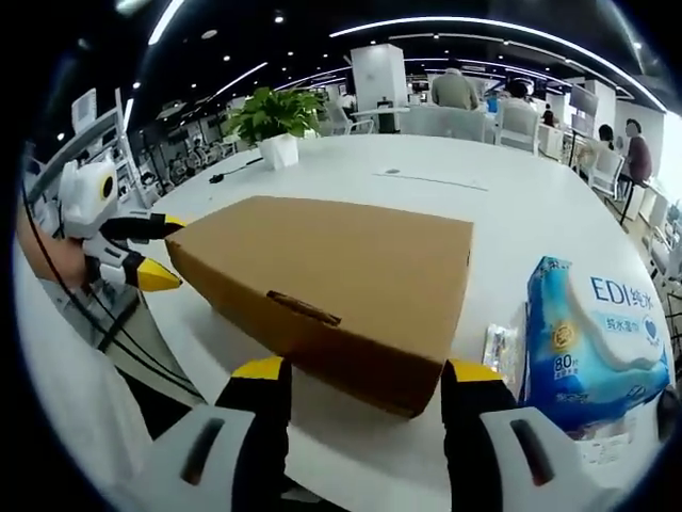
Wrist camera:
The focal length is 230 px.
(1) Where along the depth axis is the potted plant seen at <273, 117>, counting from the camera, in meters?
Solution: Roughly 0.611 m.
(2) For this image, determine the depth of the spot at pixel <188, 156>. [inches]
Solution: I'd say 176.5 in.
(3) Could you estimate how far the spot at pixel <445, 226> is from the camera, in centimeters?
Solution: That's 16.0 cm.
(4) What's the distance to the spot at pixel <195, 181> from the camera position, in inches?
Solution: Looks like 42.7 in.
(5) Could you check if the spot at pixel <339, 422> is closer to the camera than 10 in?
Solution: Yes
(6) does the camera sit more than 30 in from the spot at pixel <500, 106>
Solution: Yes
